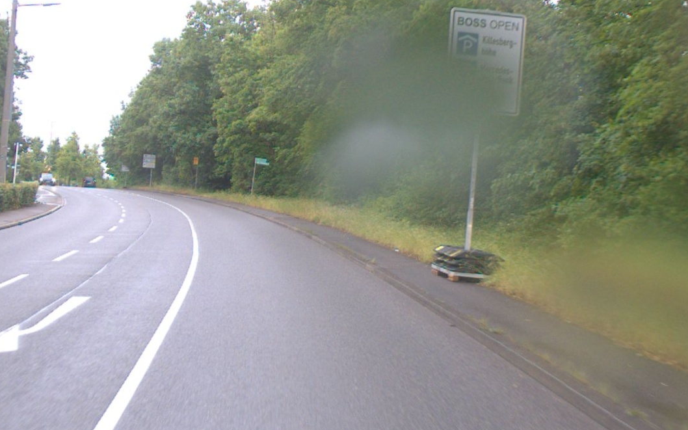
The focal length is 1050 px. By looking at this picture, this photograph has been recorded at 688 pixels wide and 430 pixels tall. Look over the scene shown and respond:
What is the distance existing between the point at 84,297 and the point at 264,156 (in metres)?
57.3

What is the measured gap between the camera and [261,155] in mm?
71612

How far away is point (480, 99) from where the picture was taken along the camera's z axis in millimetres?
17373

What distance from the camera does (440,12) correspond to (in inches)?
1134

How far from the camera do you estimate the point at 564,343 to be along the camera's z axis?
1016 centimetres

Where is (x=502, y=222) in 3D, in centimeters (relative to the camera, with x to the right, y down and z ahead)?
(396, 17, 2634)

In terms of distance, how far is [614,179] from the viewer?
18936mm

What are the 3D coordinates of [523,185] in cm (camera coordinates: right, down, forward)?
(424, -66, 2494)

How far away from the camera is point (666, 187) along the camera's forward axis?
14.7m

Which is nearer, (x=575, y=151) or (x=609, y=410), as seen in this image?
(x=609, y=410)

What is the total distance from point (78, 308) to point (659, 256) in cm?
791

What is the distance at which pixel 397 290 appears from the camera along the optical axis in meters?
15.8

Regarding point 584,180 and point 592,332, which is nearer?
point 592,332

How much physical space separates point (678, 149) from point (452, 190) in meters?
15.7

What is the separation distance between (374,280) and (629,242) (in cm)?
418

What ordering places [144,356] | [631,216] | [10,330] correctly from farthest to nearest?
[631,216] → [10,330] → [144,356]

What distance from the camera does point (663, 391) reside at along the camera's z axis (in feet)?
25.3

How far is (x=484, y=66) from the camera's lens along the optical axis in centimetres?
1737

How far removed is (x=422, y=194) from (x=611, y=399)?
2740 centimetres

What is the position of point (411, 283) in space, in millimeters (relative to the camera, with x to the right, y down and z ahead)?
(1010, 977, 15923)

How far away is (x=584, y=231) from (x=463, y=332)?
27.5 feet

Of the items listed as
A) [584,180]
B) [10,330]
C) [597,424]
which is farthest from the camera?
[584,180]
